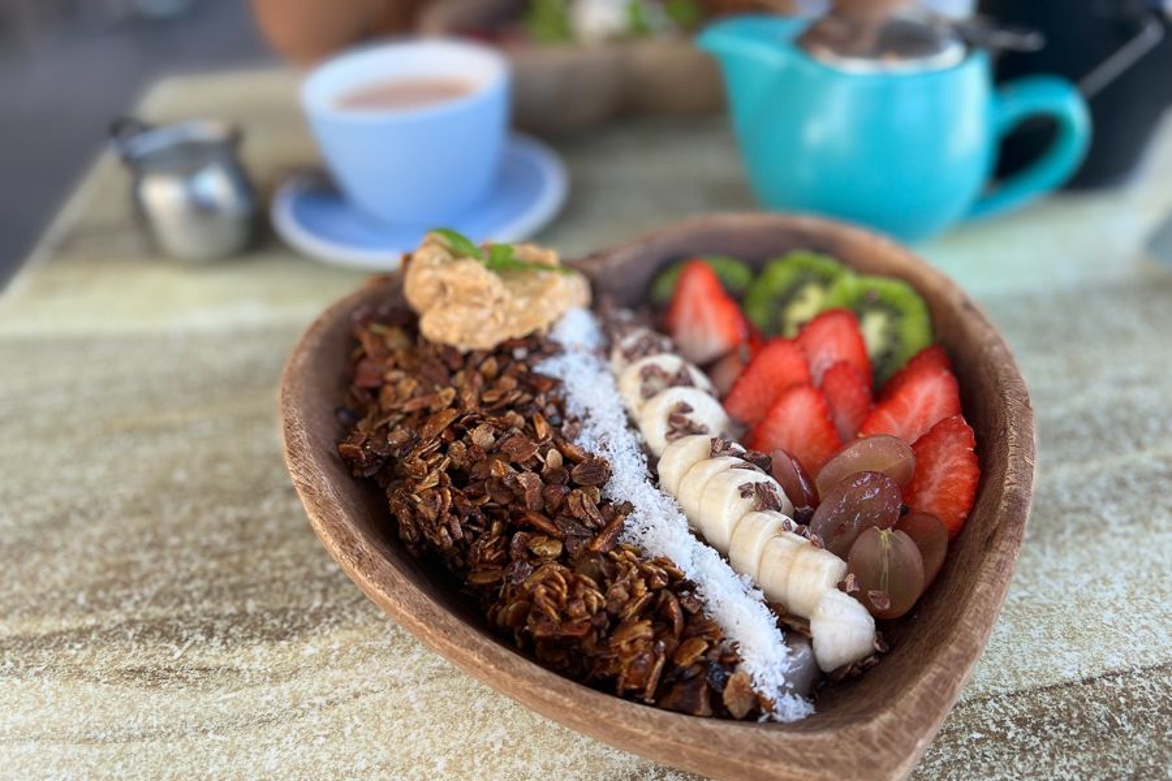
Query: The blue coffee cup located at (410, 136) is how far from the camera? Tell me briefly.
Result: Close to 62.4 cm.
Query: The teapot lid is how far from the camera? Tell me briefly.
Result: Close to 58.3 cm.
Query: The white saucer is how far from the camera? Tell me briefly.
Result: Close to 66.1 cm.
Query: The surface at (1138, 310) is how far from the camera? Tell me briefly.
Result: Close to 60.2 cm.
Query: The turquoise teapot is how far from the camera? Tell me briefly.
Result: Close to 58.4 cm.
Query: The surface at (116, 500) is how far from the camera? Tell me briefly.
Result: Close to 52.8 cm.
